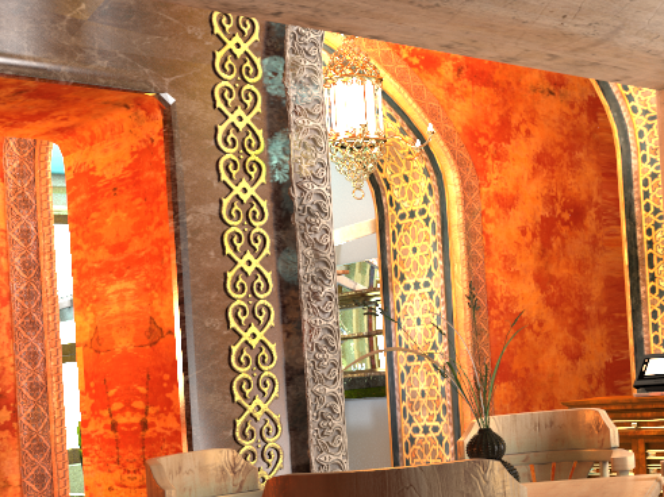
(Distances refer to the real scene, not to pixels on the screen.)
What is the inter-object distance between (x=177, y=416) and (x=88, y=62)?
1596mm

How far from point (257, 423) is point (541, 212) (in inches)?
248

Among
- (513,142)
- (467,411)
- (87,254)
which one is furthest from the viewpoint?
(513,142)

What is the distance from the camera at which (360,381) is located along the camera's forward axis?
12.7 meters

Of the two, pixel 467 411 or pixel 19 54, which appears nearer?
pixel 19 54

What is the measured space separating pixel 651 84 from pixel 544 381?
6869 mm

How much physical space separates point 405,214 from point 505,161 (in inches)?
42.5

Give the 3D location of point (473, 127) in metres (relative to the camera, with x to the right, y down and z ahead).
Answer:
(1.30, -1.14, 10.97)

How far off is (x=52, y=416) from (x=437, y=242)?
390 cm

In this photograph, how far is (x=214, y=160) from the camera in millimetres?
5684

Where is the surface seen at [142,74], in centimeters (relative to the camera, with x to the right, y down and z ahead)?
(-82, -76, 554)

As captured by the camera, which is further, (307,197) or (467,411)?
(467,411)

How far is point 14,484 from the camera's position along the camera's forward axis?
826cm

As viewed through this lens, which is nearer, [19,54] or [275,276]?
[19,54]

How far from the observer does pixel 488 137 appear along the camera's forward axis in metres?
11.1

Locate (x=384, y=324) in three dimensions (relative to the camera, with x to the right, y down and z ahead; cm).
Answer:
(52, 75, 1149)

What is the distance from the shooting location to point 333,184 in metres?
13.3

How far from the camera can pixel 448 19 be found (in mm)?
3655

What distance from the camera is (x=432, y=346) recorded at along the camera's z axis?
10.9 metres

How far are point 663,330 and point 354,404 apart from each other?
498 cm

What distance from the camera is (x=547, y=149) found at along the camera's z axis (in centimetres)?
1150

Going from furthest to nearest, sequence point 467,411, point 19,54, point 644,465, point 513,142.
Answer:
point 513,142 > point 467,411 > point 644,465 > point 19,54

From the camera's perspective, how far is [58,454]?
27.4ft
